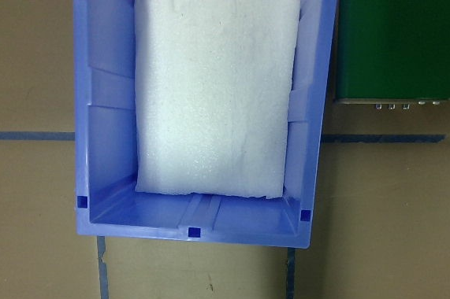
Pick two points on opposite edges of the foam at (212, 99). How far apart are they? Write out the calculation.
True size ≈ 16.0 cm
Opposite edges: (135, 99), (288, 99)
Size in pixels = 288 - 135 = 153 px
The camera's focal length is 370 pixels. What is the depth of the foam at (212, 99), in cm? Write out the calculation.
Distance = focal length · true size / size in pixels = 370 · 16.0 / 153 = 38.7 cm
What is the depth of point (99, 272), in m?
0.462
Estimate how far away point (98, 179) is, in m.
0.321
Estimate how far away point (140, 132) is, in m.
0.392
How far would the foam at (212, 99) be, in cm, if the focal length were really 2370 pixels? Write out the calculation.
Distance = focal length · true size / size in pixels = 2370 · 16.0 / 153 = 247.8 cm
